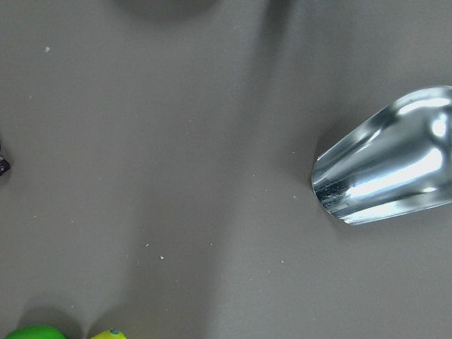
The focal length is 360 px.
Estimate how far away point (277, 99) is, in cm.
34.8
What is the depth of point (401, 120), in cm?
31.6
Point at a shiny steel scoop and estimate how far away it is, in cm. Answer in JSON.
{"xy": [388, 169], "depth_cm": 32.2}
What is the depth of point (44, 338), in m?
0.342
